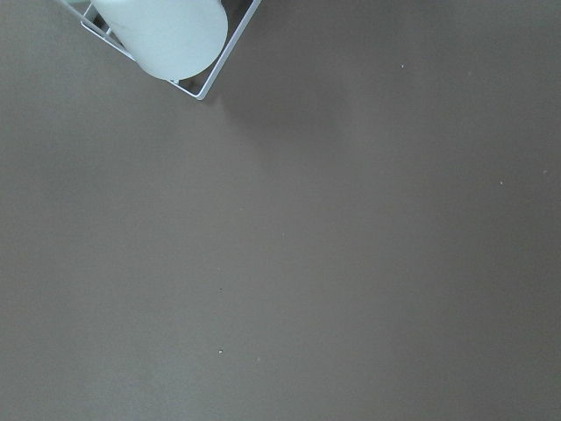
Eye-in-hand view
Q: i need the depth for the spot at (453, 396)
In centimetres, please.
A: Roughly 38.4 centimetres from the viewpoint.
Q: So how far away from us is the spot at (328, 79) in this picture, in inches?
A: 14.7 inches.
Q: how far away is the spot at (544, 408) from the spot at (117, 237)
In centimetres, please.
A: They're about 43.6 centimetres apart.
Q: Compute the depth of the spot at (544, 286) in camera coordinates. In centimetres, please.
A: Around 37.2 centimetres.
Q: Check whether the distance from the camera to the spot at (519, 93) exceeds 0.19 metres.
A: yes
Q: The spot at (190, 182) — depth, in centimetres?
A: Its depth is about 38.8 centimetres.
